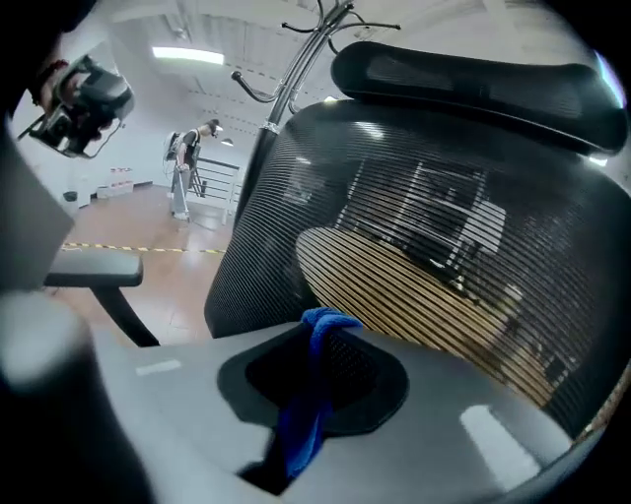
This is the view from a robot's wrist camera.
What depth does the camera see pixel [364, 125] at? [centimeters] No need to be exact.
16 centimeters
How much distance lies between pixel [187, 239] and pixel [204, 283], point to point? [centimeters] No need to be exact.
85 centimeters
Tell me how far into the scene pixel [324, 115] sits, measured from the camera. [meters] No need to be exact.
0.19 meters
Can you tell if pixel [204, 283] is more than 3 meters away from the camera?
nope
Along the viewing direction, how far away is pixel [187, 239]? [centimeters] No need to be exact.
144 centimeters
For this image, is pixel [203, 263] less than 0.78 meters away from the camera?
nope
